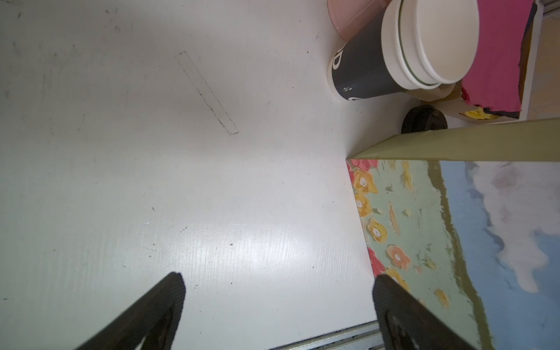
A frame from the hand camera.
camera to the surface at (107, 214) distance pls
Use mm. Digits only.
183
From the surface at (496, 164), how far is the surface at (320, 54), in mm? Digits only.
211
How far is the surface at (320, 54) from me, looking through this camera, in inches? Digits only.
10.2
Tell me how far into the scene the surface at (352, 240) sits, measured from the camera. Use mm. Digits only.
306
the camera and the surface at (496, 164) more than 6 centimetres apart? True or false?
true
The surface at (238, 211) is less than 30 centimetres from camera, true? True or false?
true
